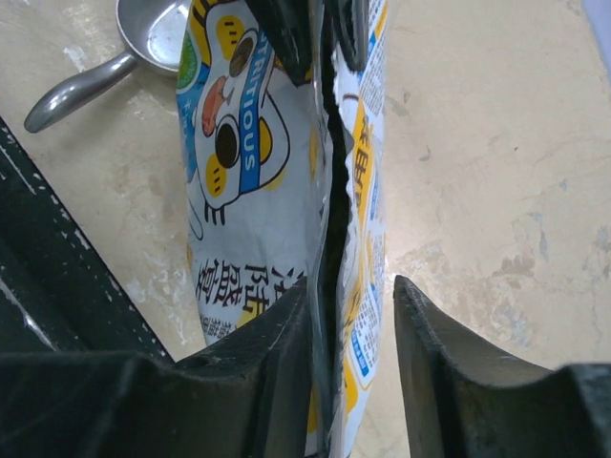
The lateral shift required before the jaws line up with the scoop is 18.1 centimeters left.
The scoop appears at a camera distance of 36.0 centimeters.
